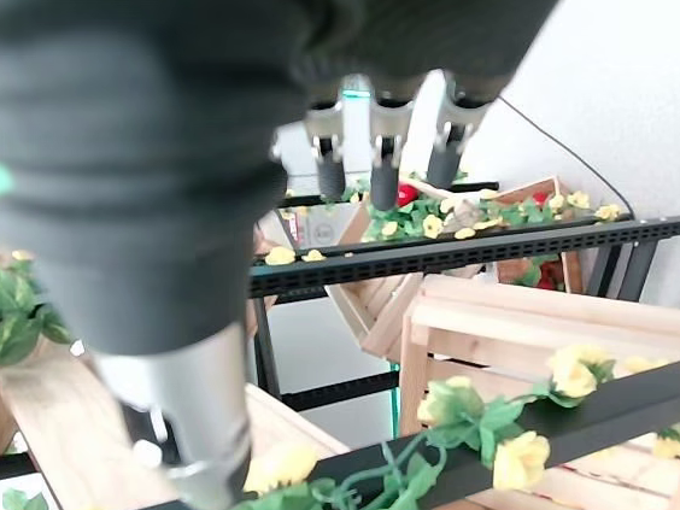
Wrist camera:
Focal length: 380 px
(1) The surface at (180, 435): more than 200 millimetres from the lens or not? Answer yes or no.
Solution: no
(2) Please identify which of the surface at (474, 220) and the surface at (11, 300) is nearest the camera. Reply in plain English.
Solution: The surface at (11, 300) is nearer the lens.
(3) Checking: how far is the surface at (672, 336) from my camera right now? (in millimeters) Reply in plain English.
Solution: 463 millimetres or so.
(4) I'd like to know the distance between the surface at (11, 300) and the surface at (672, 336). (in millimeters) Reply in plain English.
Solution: They're about 799 millimetres apart.
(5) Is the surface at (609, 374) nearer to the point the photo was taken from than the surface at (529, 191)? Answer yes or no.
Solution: yes
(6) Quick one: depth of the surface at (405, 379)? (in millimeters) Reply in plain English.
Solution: Roughly 572 millimetres from the viewpoint.
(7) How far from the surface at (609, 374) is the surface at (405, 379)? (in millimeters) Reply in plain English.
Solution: Straight line: 299 millimetres.
